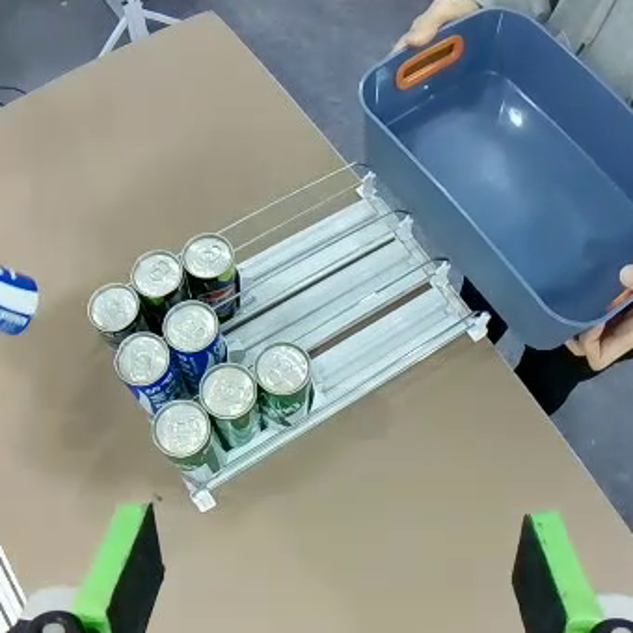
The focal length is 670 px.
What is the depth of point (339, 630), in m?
0.637
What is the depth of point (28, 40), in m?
2.058
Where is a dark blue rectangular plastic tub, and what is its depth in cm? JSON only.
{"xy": [537, 179], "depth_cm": 60.5}
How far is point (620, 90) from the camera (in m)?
0.565
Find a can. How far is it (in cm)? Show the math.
Position in the image: (226, 390)
Endpoints: (208, 416), (256, 391)
Apparent size = √((256 − 208)² + (416 − 391)²) = 54 px
Real size ≈ 4.7 cm
Depth = focal length × real size / apparent size = 670 × 4.7 / 54 = 58.3 cm
